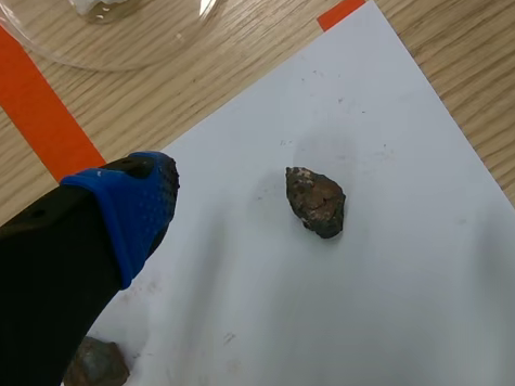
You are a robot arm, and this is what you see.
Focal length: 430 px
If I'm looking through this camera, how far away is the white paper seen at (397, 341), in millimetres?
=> 165 mm
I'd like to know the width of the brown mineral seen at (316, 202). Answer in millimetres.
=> 19 mm
